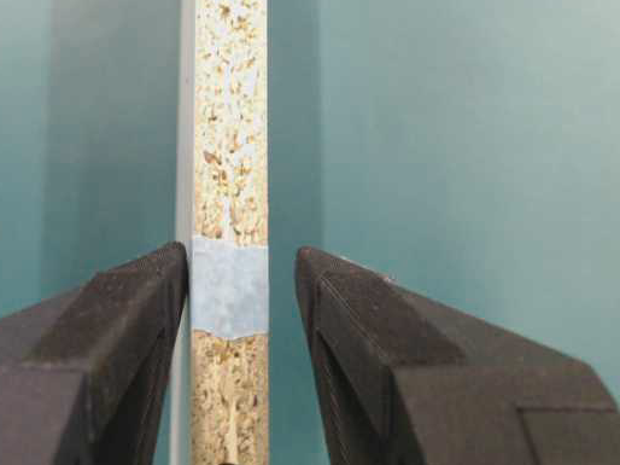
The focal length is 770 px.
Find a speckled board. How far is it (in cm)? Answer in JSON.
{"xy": [229, 132], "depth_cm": 16.6}
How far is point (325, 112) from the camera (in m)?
0.205
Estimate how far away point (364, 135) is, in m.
0.205
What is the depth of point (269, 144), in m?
0.203
